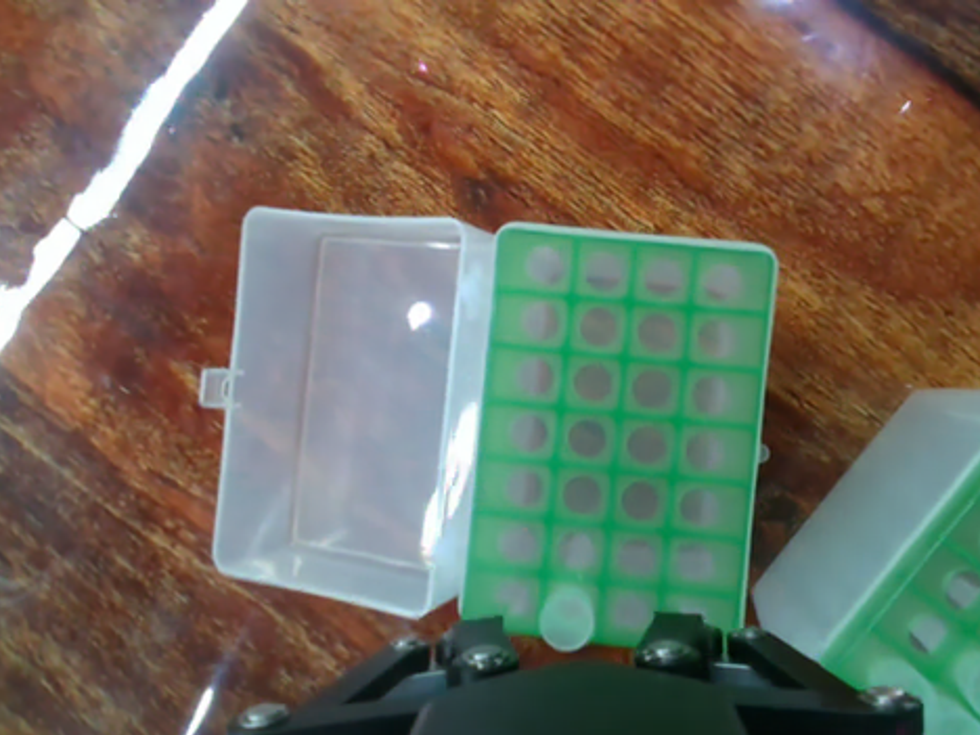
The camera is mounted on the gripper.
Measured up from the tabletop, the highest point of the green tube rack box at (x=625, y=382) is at 0.146 m.
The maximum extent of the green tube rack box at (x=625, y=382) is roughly 0.120 m.
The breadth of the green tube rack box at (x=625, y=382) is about 0.083 m.
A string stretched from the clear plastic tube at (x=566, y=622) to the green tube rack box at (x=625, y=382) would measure 0.072 m.
